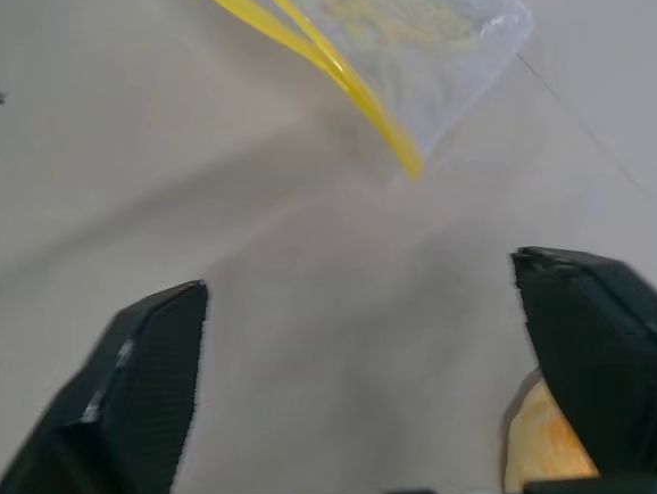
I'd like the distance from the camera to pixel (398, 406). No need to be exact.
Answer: 13 cm, roughly.
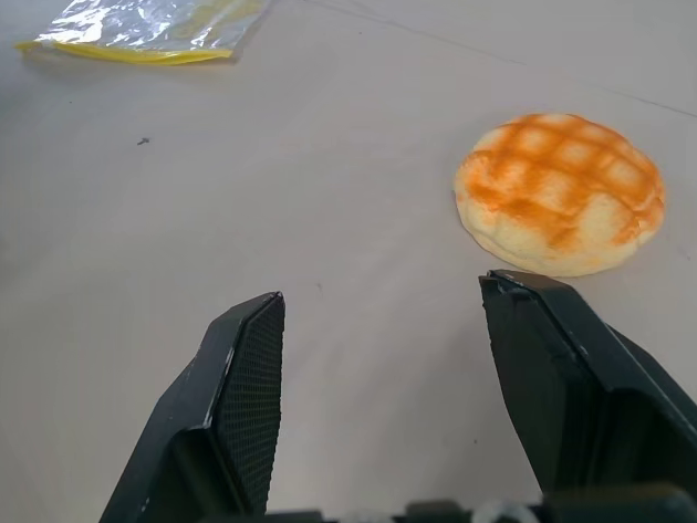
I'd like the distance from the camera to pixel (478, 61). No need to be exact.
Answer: 28 cm, roughly.
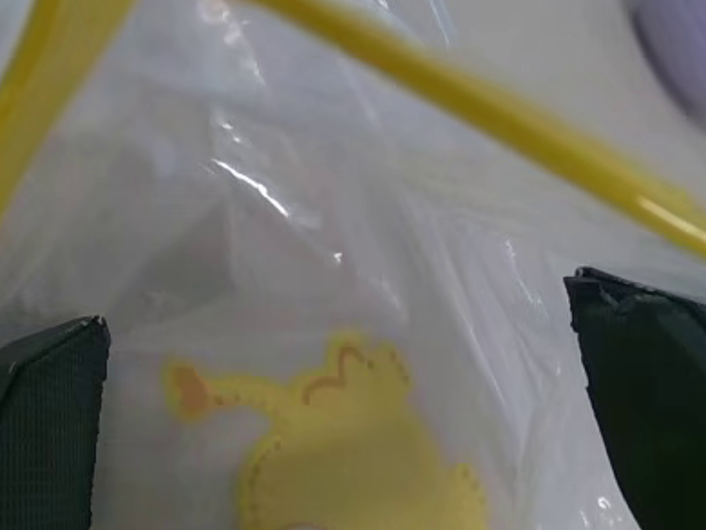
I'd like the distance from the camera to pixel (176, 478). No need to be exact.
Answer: 10 cm, roughly.
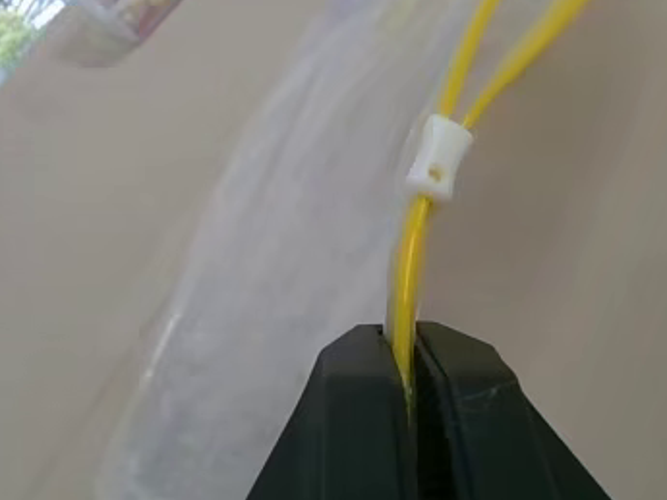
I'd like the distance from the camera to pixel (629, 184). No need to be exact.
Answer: 14 cm, roughly.
